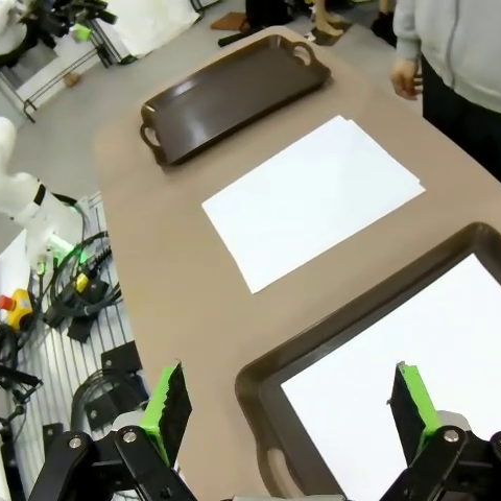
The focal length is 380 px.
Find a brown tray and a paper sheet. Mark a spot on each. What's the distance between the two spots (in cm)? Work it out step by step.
Brown tray: at (271, 72), depth: about 77.3 cm
Paper sheet: at (330, 185), depth: about 57.8 cm
Difference across the image: about 32.2 cm
Depth difference = 77.3 - 57.8 = 19.5 cm
Total distance = sqrt(difference across the image^2 + depth difference^2) = sqrt(32.2^2 + 19.5^2) = 37.6 cm
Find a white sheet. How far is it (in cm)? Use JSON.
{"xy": [490, 370], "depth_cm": 38.3}
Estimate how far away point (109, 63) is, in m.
3.278
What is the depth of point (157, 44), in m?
3.175
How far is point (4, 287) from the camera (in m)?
0.913
